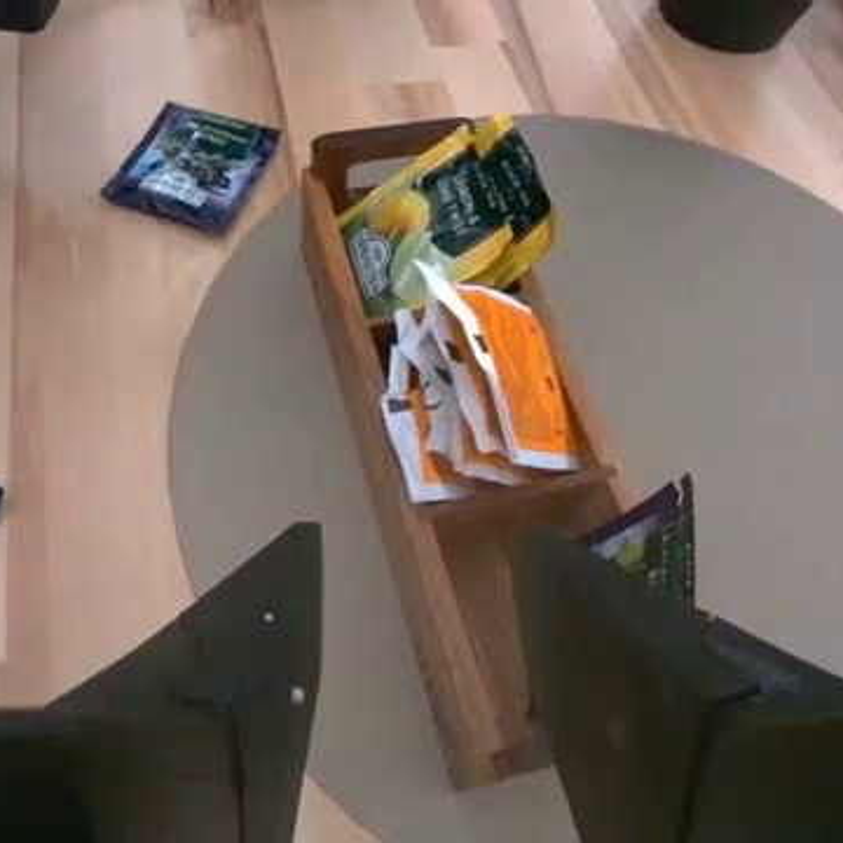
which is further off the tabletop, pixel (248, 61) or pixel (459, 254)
It's pixel (459, 254).
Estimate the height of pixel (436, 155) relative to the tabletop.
It's 6 cm up.
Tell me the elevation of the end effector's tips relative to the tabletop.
I'd estimate 17 cm.
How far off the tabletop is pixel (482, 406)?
It's 9 cm up.
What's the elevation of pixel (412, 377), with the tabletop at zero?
It's 5 cm up.
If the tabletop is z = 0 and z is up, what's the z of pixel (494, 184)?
It's 7 cm up.
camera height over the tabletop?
The camera is at 28 cm.
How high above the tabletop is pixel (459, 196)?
It's 6 cm up.
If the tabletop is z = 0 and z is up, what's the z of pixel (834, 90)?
Its height is 0 cm.
